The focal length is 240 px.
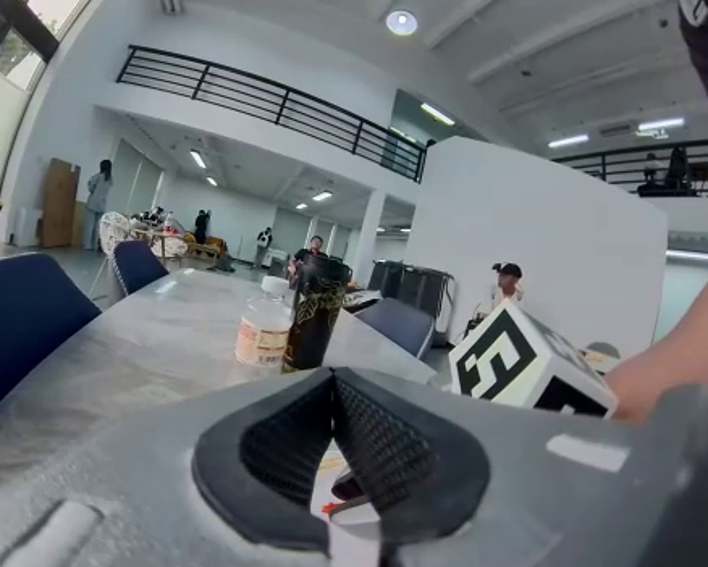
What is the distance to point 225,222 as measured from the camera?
5943 millimetres

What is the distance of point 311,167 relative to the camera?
3.755 meters

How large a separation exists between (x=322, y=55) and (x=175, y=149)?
139.94 inches

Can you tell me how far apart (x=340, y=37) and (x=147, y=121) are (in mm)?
3818

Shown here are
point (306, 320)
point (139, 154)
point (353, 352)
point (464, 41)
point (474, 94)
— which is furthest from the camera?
point (474, 94)

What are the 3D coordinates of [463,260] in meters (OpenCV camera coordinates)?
(1.548, -0.296, 3.316)

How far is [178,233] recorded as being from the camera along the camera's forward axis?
6.560 ft

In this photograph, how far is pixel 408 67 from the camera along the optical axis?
12.267 ft

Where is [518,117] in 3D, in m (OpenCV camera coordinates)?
(4.251, -4.030, 4.696)

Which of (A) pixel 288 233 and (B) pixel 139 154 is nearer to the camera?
(B) pixel 139 154

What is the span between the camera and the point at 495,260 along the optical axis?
9.532ft

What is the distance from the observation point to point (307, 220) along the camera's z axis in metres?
6.626

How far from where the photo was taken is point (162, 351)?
0.973 ft

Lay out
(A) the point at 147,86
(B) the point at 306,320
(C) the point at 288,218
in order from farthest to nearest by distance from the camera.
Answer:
1. (C) the point at 288,218
2. (A) the point at 147,86
3. (B) the point at 306,320

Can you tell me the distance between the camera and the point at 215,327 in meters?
0.437

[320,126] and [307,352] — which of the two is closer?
[307,352]

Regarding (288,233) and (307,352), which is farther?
(288,233)

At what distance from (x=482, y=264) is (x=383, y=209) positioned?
8.978 feet

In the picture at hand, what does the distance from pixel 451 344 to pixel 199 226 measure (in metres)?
6.358

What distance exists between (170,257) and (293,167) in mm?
2731

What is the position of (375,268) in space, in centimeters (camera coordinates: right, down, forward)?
(37.4, -24.5, 415.8)

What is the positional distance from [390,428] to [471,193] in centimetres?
394.9

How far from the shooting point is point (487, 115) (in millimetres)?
4669
